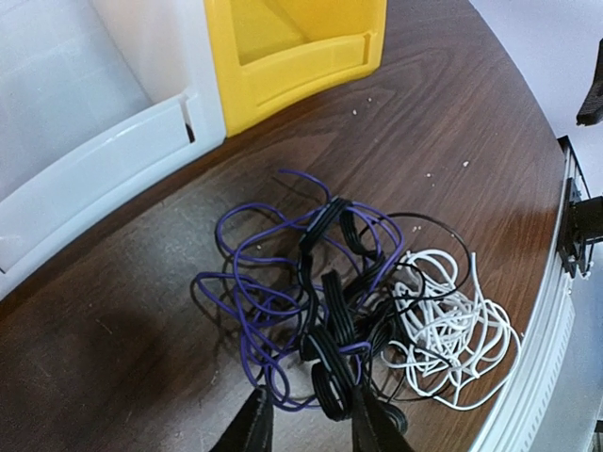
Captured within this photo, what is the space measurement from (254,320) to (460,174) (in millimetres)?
211

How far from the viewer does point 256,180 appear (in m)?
0.164

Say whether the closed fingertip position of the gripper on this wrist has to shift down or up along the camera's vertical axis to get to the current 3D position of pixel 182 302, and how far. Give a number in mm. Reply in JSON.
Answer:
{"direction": "up", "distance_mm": 22}

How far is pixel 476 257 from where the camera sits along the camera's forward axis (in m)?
0.241

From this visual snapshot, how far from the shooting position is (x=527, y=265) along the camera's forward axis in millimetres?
289

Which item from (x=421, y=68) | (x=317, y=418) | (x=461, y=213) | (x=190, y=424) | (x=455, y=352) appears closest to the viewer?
(x=190, y=424)

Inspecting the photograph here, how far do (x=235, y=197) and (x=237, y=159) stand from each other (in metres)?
0.021

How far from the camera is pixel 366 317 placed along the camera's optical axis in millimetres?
161

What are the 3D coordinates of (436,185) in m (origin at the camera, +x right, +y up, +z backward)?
(0.099, 0.039, -0.232)

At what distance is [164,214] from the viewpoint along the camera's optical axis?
13.9cm

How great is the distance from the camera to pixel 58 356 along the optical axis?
103 mm

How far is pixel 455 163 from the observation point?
251 millimetres

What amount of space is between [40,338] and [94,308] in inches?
1.24

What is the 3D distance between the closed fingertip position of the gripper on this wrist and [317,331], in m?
0.029

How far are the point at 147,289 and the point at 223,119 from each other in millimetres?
82

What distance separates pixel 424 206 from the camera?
220 mm

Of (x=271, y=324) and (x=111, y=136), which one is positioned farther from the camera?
(x=271, y=324)

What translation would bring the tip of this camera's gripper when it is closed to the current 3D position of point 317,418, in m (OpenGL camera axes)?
(0.003, -0.047, -0.060)

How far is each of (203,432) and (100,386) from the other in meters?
0.053

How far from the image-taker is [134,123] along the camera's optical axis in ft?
0.315

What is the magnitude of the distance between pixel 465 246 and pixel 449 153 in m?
0.082

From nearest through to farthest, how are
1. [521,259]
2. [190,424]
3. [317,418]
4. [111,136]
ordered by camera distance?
[111,136] → [190,424] → [317,418] → [521,259]

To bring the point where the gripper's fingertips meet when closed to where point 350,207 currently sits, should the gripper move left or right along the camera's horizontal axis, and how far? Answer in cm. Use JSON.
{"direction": "right", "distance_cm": 1.9}

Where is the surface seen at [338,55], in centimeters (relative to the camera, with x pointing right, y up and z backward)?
(1.6, 10.0, -15.6)

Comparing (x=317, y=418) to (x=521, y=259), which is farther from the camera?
(x=521, y=259)

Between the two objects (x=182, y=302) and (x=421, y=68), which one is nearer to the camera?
(x=182, y=302)

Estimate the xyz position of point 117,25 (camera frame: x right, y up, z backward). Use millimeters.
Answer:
(-101, 110, -120)
